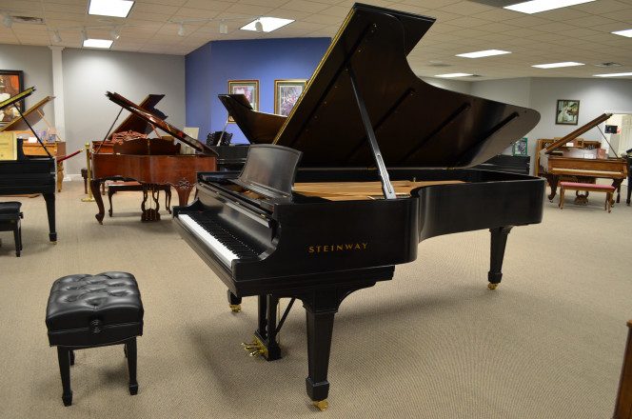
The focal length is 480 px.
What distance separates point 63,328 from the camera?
2029 mm

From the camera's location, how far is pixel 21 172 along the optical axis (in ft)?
15.4

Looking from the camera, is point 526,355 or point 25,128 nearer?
point 526,355

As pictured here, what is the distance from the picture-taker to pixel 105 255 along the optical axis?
4.64 metres

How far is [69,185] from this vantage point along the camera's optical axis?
10.1 meters

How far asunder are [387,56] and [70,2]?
20.1 feet

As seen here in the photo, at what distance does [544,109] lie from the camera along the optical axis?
1377 cm

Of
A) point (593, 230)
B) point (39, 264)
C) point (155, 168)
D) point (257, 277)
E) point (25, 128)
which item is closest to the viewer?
point (257, 277)

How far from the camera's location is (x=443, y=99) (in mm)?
3006

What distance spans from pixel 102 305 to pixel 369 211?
1.25 metres

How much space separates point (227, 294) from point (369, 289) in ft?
3.79

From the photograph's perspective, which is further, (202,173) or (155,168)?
(155,168)

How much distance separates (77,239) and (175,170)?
1.35 m

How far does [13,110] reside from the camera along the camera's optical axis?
1027cm

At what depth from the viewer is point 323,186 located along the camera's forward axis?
3291mm

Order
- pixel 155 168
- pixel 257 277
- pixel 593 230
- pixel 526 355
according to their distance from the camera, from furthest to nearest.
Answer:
pixel 593 230 > pixel 155 168 > pixel 526 355 > pixel 257 277

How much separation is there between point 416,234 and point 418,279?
6.80ft

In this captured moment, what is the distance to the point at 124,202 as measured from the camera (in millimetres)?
7973

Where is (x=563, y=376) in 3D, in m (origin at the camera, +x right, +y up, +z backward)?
(1.32, -0.89, -2.54)

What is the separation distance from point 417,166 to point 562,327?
1525mm

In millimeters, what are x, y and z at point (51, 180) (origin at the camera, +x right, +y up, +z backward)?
(-2644, 291, -4785)

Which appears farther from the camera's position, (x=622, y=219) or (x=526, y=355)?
(x=622, y=219)

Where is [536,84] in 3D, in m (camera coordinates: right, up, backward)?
(6.34, 3.60, -13.76)
